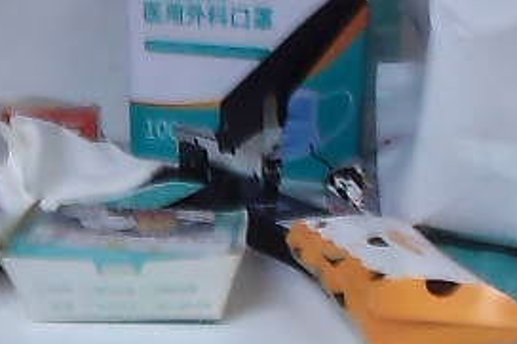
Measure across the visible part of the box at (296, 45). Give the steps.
Physical size ≈ 25.7 cm
Edge pixels: (129, 43), (397, 47)
Size in pixels = √((397 - 129)² + (47 - 43)²) = 268 px
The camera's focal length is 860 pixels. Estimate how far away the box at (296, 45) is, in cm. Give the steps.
Distance = focal length · physical size / size in pixels = 860 · 25.7 / 268 = 82.5 cm
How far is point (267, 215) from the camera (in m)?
0.621
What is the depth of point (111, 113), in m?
0.889
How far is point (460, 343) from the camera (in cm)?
44.1
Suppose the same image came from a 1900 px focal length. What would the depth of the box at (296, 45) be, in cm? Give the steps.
Distance = focal length · physical size / size in pixels = 1900 · 25.7 / 268 = 182.2 cm
